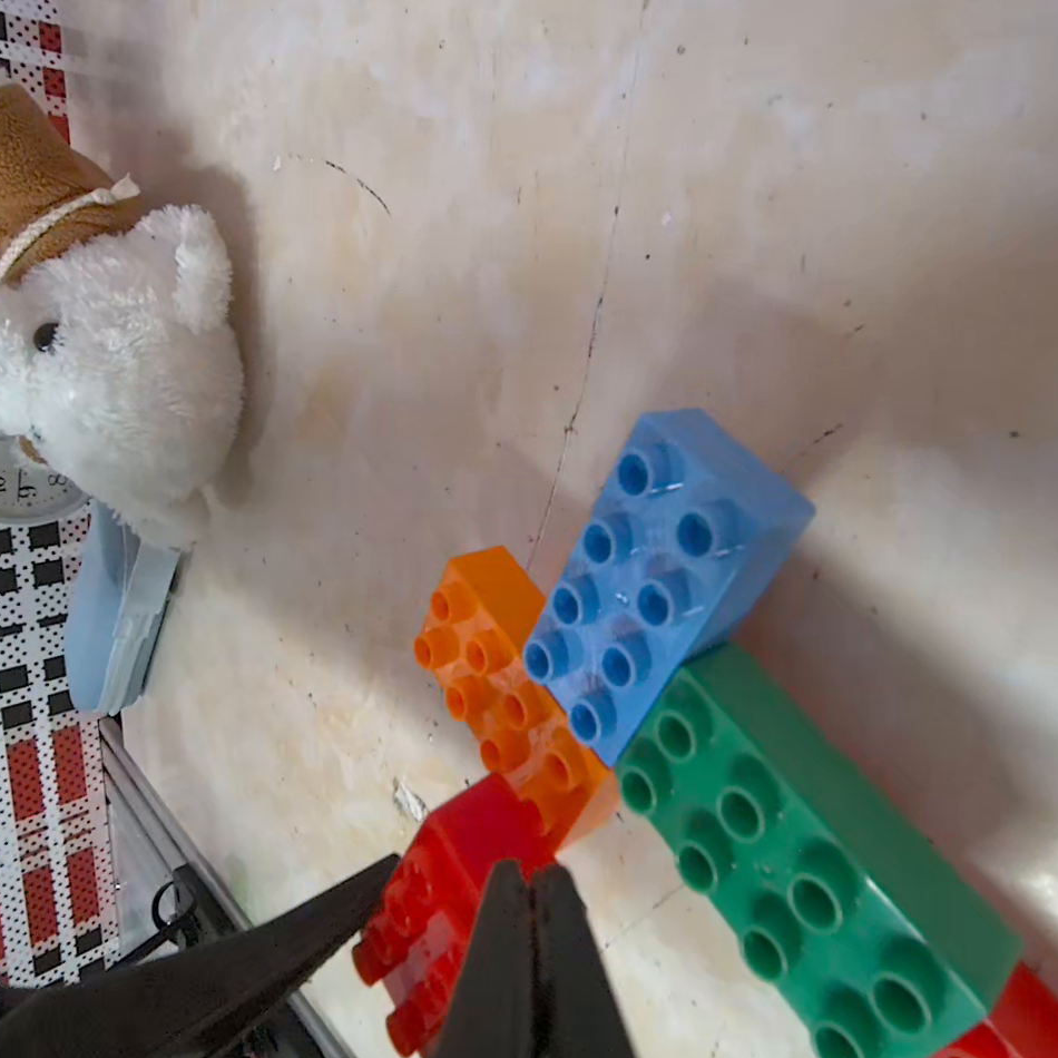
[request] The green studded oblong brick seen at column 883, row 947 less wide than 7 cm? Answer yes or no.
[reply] Yes
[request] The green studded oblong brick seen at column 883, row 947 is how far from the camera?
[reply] 11.8 cm
